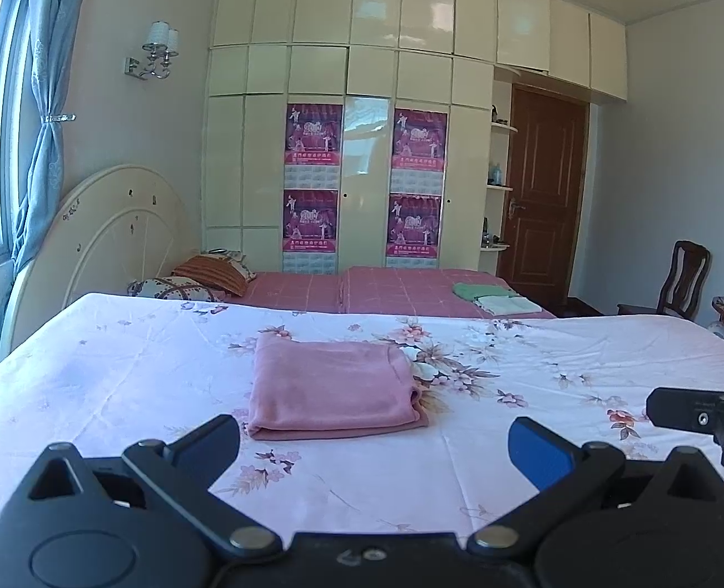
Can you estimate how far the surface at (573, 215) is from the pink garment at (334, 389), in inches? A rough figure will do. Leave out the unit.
146
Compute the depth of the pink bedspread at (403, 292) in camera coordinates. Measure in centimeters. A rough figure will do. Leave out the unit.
208
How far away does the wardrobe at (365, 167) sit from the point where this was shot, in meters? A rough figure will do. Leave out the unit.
2.87
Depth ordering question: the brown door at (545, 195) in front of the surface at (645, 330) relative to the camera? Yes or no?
No.
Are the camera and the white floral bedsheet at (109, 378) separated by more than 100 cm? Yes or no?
No.
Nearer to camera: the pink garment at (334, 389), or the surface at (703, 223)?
pink garment at (334, 389)
